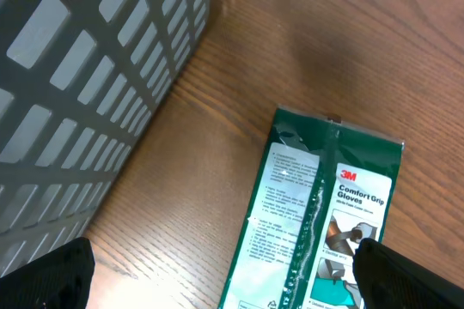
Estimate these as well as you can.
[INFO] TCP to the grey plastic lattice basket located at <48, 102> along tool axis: 1.9 inches.
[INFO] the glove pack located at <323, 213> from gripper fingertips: 8.1 inches.
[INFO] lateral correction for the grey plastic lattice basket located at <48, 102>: 3.0 inches to the left.
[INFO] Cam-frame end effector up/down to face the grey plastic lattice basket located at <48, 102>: Up.
